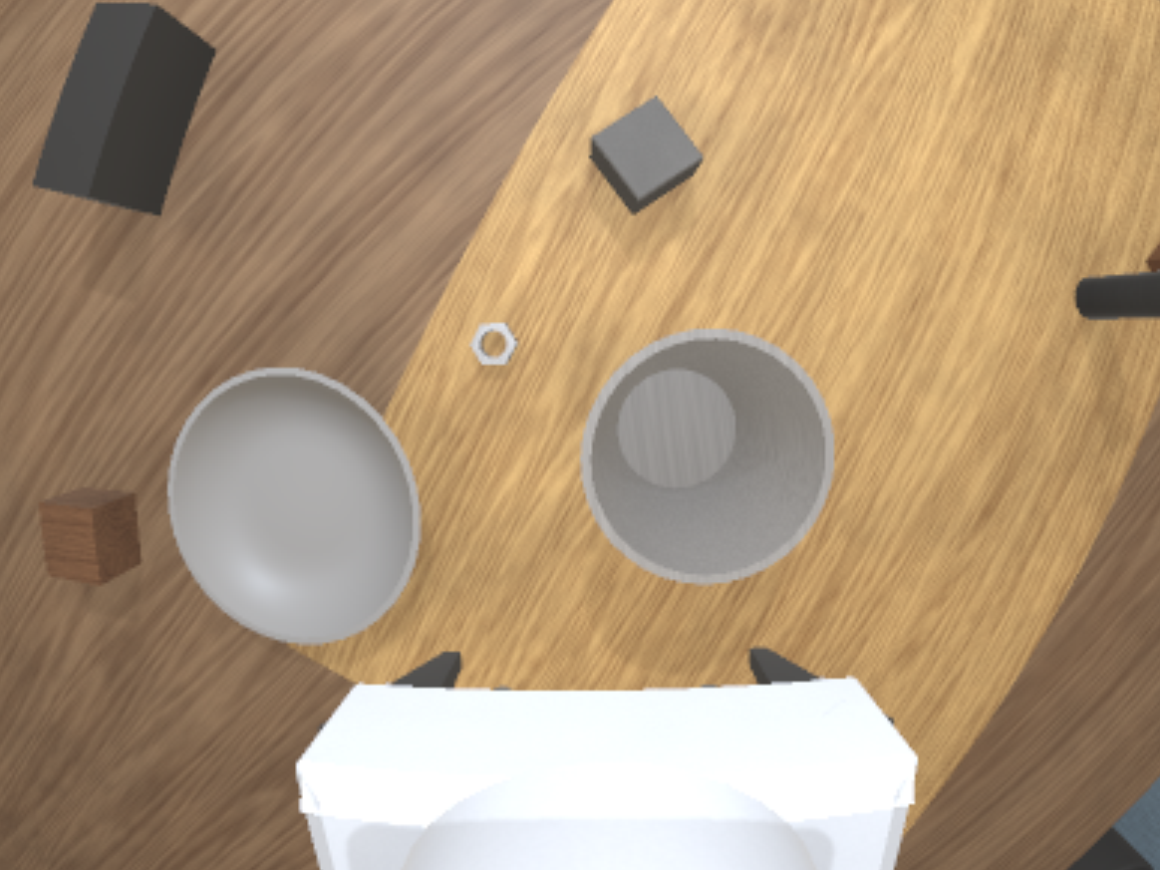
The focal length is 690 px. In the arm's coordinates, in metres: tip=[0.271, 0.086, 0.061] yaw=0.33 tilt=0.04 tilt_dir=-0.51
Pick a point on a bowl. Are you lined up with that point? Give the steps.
Bowl: at (294, 506)
Where the gripper would land: (594, 523)
Gap right in the image ≈ -0.129 m
Gap up in the image ≈ 0.008 m
Image right, in the arm's axes = (cos(yaw), sin(yaw)) = (cos(0.33), sin(0.33)) = (0.946, 0.324)
Image up, in the arm's axes = (-sin(yaw), cos(yaw)) = (-0.324, 0.946)
Move = gap right · image right + gap up · image up = -0.129 · (0.946, 0.324) + 0.008 · (-0.324, 0.946) = (-0.125, -0.034) m
New position = tip + move = (0.271, 0.086) + (-0.125, -0.034) = (0.146, 0.052) m
Distance to move = √((-0.125)² + (-0.034)²) = 0.130 m
Lined up (within 0.02 m)? 0.130 ≥ 0.02, so no
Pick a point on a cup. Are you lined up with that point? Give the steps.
Cup: at (707, 455)
Where the gripper would land: (594, 523)
Gap right in the image ≈ 0.046 m
Gap up in the image ≈ 0.029 m
Image right, in the arm's axes = (cos(yaw), sin(yaw)) = (cos(0.33), sin(0.33)) = (0.946, 0.324)
Image up, in the arm's axes = (-sin(yaw), cos(yaw)) = (-0.324, 0.946)
Move = gap right · image right + gap up · image up = 0.046 · (0.946, 0.324) + 0.029 · (-0.324, 0.946) = (0.034, 0.042) m
New position = tip + move = (0.271, 0.086) + (0.034, 0.042) = (0.305, 0.128) m
Distance to move = √(0.034² + 0.042²) = 0.054 m
Lined up (within 0.02 m)? 0.054 ≥ 0.02, so no
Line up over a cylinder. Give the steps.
Cylinder: at (1152, 297)
Where the gripper would land: (594, 523)
Gap right in the image ≈ 0.234 m
Gap up in the image ≈ 0.101 m
Image right, in the arm's axes = (cos(yaw), sin(yaw)) = (cos(0.33), sin(0.33)) = (0.946, 0.324)
Image up, in the arm's axes = (-sin(yaw), cos(yaw)) = (-0.324, 0.946)
Move = gap right · image right + gap up · image up = 0.234 · (0.946, 0.324) + 0.101 · (-0.324, 0.946) = (0.189, 0.171) m
New position = tip + move = (0.271, 0.086) + (0.189, 0.171) = (0.460, 0.257) m
Distance to move = √(0.189² + 0.171²) = 0.255 m
Lined up to begin with (within 0.02 m)? 0.255 ≥ 0.02, so no
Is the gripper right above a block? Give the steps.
Block: at (644, 153)
Where the gripper would land: (594, 523)
Gap right in the image ≈ 0.019 m
Gap up in the image ≈ 0.144 m
Image right, in the arm's axes = (cos(yaw), sin(yaw)) = (cos(0.33), sin(0.33)) = (0.946, 0.324)
Image up, in the arm's axes = (-sin(yaw), cos(yaw)) = (-0.324, 0.946)
Move = gap right · image right + gap up · image up = 0.019 · (0.946, 0.324) + 0.144 · (-0.324, 0.946) = (-0.029, 0.142) m
New position = tip + move = (0.271, 0.086) + (-0.029, 0.142) = (0.242, 0.228) m
Distance to move = √((-0.029)² + 0.142²) = 0.145 m
Lined up (within 0.02 m)? 0.145 ≥ 0.02, so no
